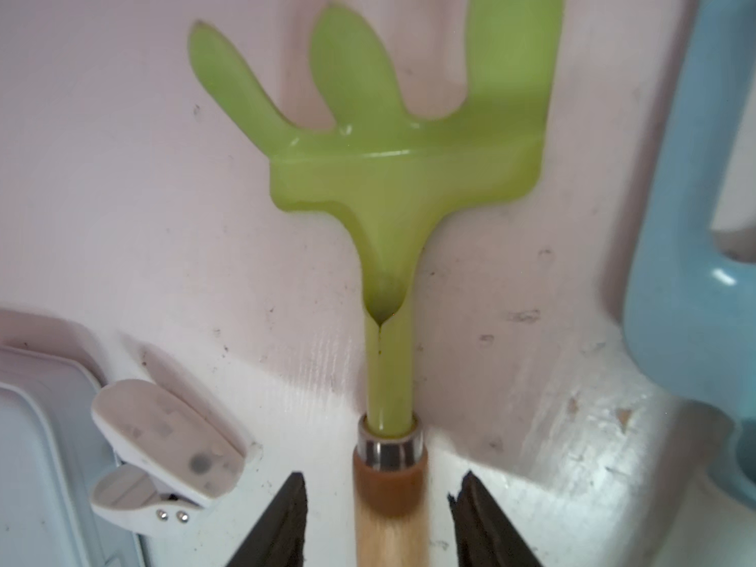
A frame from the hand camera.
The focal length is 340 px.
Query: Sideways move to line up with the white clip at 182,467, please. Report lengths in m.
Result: left 0.070 m
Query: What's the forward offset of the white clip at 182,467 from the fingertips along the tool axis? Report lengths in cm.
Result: 2.2 cm
